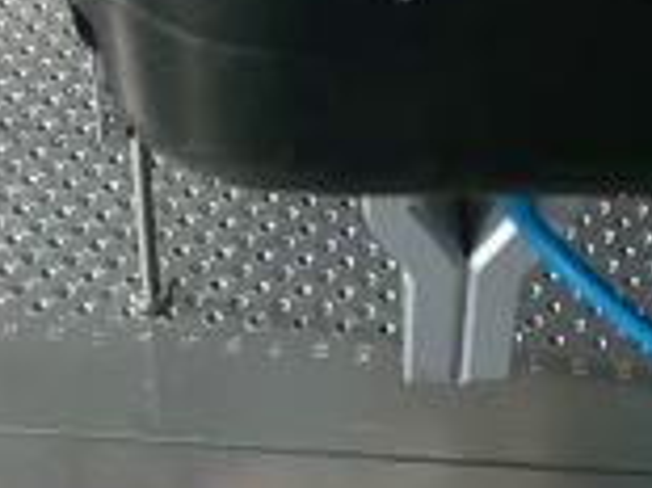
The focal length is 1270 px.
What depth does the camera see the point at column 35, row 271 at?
Looks like 60.3 centimeters.
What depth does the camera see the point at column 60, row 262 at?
Looks like 60.9 centimeters.
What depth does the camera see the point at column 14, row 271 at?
Looks like 60.3 centimeters.
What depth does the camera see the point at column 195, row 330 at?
Looks like 58.4 centimeters.
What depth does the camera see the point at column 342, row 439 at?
Looks like 54.7 centimeters.
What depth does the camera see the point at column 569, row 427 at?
Looks like 55.7 centimeters.
